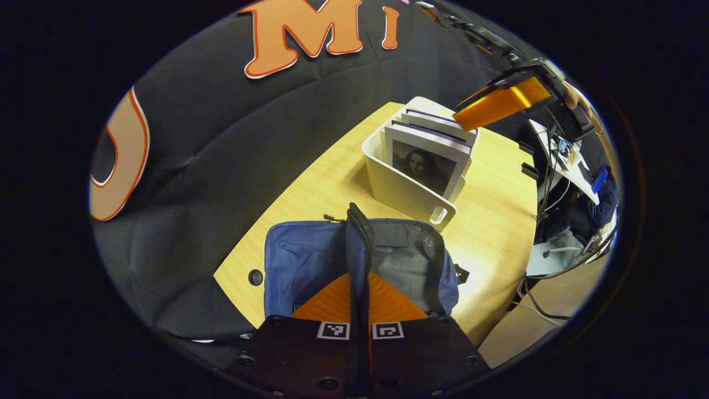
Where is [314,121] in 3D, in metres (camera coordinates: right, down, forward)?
(-0.118, -0.274, 0.471)

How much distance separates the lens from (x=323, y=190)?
54.9 cm

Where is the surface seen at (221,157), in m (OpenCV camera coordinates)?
(-0.276, -0.107, 0.283)

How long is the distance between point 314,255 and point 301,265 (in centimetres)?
3.8

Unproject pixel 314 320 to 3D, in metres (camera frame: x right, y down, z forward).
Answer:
(-0.019, 0.066, 0.067)

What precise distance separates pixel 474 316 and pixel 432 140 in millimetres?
476

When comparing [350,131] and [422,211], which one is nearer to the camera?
[422,211]

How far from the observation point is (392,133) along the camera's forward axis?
30.8cm

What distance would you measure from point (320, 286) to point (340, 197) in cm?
30.2

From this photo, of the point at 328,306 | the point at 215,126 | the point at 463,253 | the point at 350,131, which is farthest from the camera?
the point at 350,131

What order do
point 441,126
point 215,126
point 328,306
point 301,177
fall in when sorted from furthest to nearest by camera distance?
point 301,177 > point 441,126 > point 215,126 > point 328,306

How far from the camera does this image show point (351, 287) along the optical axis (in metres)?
0.113

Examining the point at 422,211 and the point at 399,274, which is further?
the point at 422,211

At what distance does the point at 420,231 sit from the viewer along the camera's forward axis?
14.04 inches

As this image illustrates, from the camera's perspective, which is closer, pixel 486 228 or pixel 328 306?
pixel 328 306

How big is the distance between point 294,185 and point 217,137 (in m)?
0.339

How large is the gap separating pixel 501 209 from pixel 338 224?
489mm

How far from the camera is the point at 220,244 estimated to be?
1.338 ft

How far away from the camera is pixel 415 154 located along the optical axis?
0.316 m

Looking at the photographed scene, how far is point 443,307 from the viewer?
0.258m

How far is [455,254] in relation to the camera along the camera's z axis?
380 mm

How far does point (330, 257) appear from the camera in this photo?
340mm

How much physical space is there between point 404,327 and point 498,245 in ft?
1.607
